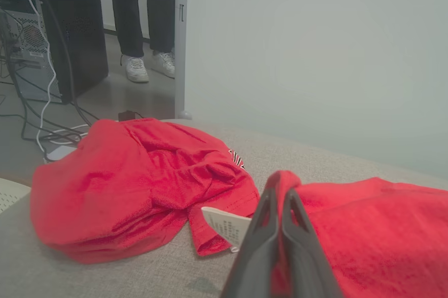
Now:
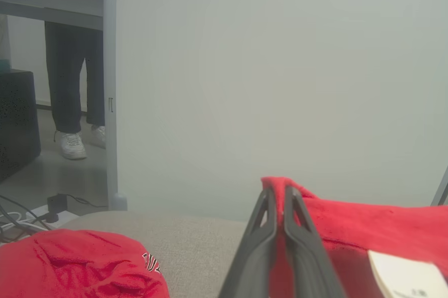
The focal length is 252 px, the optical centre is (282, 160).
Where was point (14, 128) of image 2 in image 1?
[85, 45]
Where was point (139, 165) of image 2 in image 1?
[205, 83]
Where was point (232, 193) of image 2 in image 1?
[293, 122]
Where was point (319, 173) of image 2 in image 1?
[390, 111]
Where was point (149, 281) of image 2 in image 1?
[238, 173]
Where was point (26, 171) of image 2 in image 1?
[98, 89]
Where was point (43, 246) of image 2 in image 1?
[133, 131]
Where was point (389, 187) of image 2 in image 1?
out of view
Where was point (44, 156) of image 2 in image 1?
[111, 78]
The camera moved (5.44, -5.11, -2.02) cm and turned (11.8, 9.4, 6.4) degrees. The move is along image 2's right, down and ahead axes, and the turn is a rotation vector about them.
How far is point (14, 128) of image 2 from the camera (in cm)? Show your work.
Match in image 1: (85, 45)
Lens distortion: too large to triangulate
Depth by eye ≈ 105.1 cm
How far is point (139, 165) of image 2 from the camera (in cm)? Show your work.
Match in image 1: (205, 83)
Lens distortion: small
Corrected for the turn = (205, 83) rotated by (-11.8, -9.4, -6.4) degrees = (155, 145)
Shift in y = 145 − 165 = -20 px
Pixels from centre = 145 − 160 = -15 px
Depth = (focal length × move down − pixels from centre × move ahead) ÷ shift = (252 × (-5.11) − (-15) × (-2.02)) ÷ (-20) = (-1287.72 − 30.3) ÷ (-20) = -1318.02 ÷ (-20) = 65.9 cm
